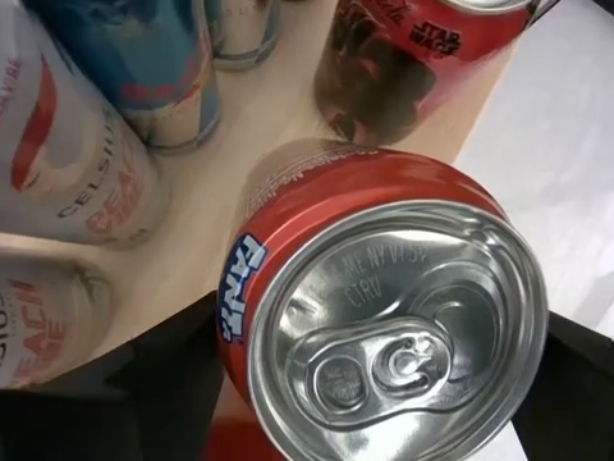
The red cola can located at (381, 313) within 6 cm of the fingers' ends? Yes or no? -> Yes
